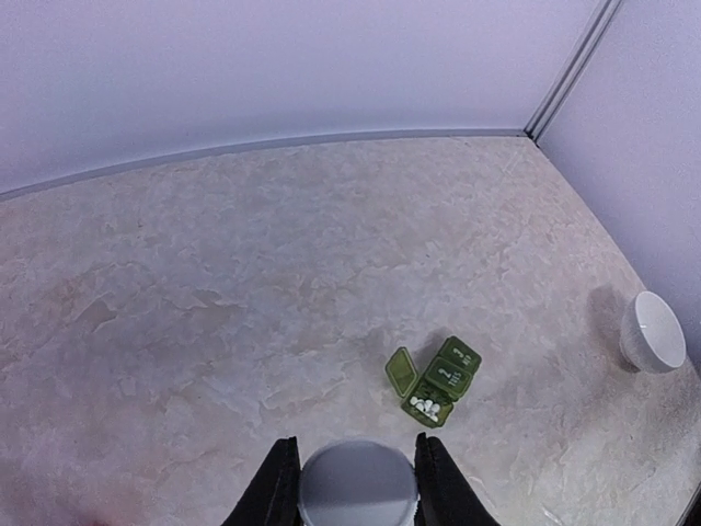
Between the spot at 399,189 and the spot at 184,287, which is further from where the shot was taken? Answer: the spot at 399,189
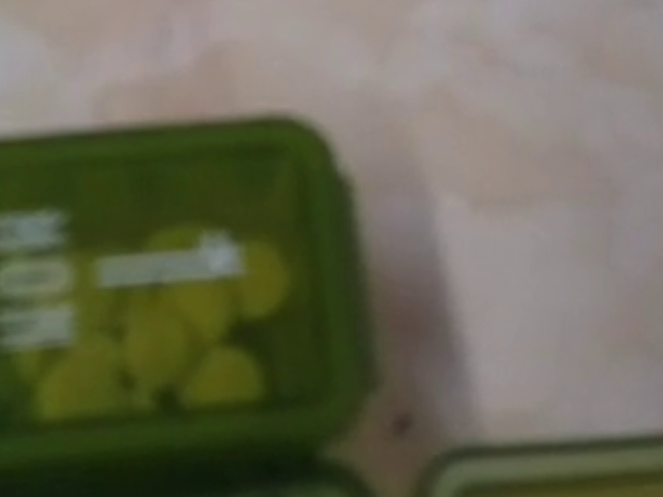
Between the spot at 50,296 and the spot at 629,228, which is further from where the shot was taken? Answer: the spot at 629,228
